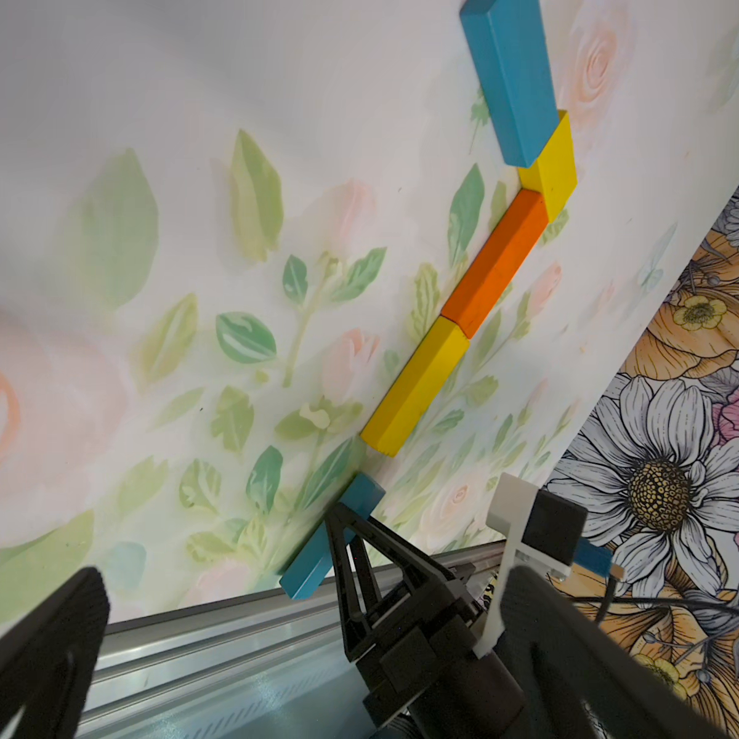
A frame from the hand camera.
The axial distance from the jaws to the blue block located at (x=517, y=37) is 6.1 inches.
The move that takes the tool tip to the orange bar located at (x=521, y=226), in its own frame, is 5.0 inches right, 1.6 inches up and 7.6 inches forward.
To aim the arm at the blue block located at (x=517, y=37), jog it 3.5 inches right and 4.8 inches up.
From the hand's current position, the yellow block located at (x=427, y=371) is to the right.
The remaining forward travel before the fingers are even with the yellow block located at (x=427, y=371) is 6.2 inches.
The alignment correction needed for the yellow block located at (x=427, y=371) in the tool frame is 2.8 inches right and 1.3 inches down.
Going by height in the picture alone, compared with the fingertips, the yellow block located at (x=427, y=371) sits higher.
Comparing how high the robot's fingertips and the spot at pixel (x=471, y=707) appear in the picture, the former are higher.
